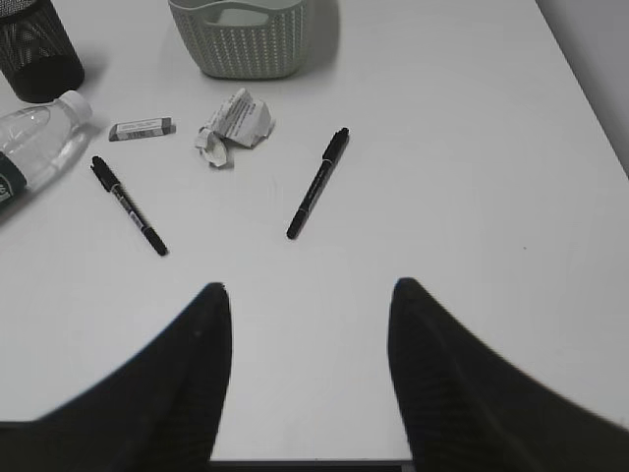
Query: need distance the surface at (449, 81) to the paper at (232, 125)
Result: Roughly 243 mm.
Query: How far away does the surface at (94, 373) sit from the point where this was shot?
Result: Roughly 344 mm.
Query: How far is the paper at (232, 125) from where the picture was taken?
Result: Roughly 463 mm.
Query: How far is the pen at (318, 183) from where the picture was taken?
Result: Roughly 437 mm.
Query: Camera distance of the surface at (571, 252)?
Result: Roughly 392 mm.
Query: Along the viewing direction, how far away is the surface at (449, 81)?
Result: Roughly 529 mm.
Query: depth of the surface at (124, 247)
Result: Roughly 409 mm.
